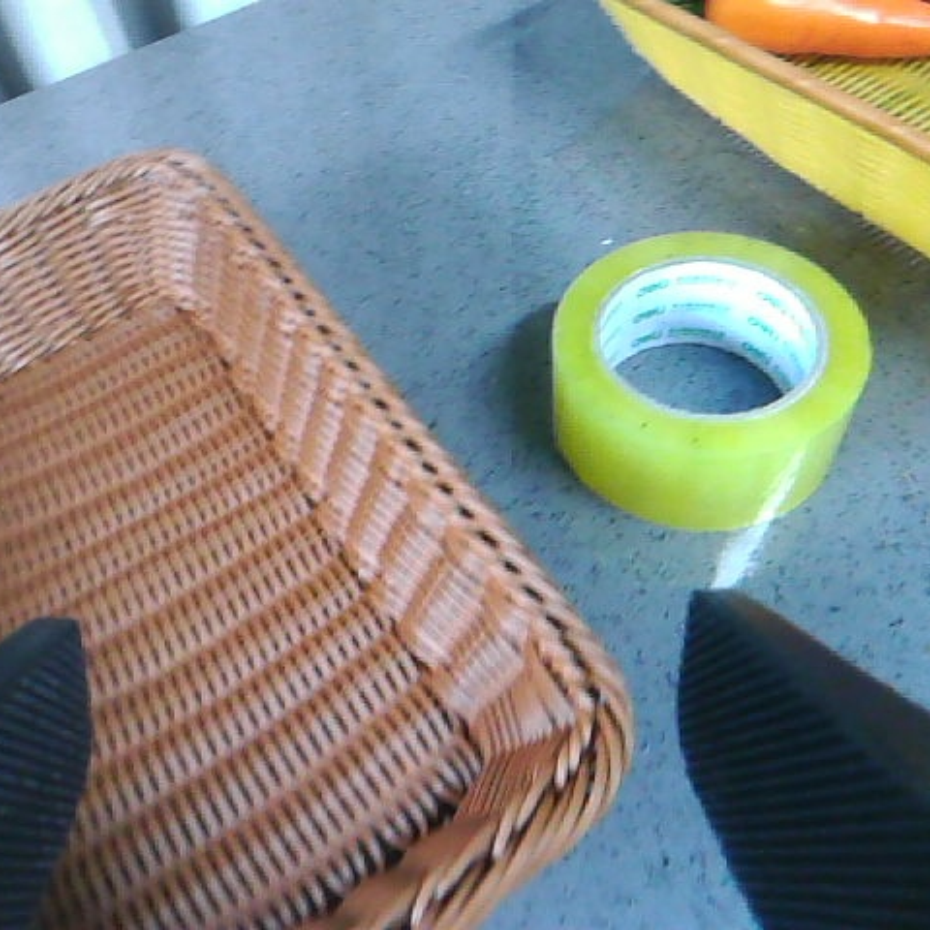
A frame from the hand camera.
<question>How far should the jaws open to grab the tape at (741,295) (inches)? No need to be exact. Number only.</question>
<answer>4</answer>
